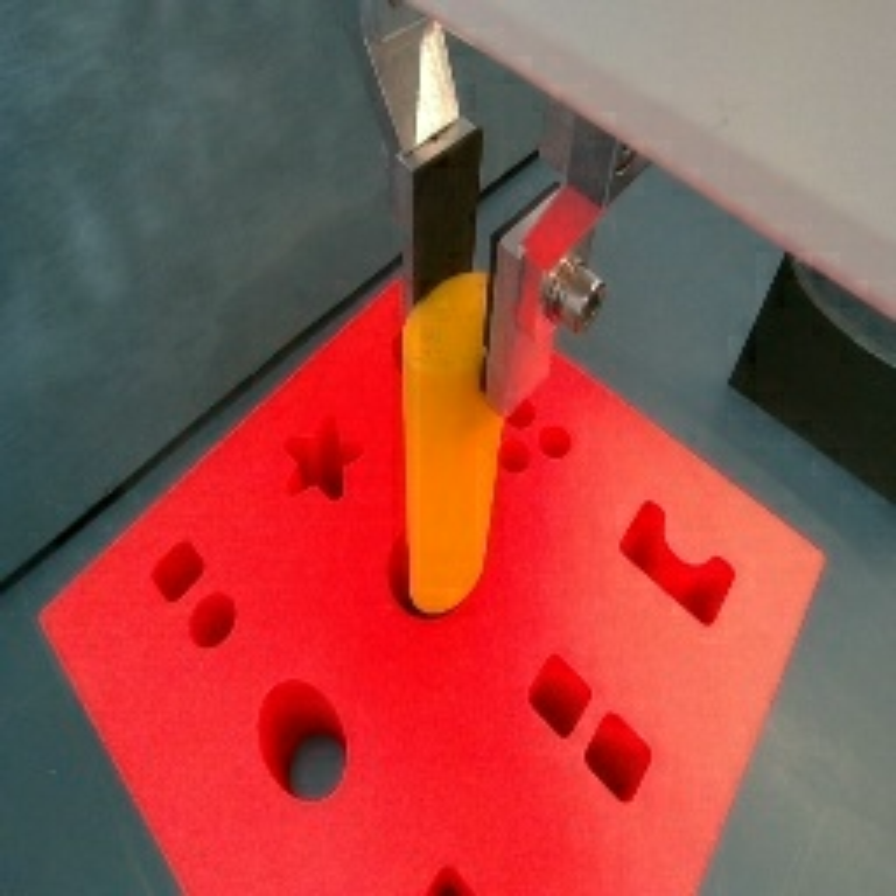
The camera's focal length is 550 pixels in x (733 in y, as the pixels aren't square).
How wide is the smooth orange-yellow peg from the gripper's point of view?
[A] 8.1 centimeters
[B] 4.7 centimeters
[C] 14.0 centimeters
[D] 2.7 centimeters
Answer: D
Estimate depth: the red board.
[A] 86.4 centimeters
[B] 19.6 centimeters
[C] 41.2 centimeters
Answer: B
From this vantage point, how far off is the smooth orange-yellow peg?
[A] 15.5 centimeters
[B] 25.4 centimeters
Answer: A
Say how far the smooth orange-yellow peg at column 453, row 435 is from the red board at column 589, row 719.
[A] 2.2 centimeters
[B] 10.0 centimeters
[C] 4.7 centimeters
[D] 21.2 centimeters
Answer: B
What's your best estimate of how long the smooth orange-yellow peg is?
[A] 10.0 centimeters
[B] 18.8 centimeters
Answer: A
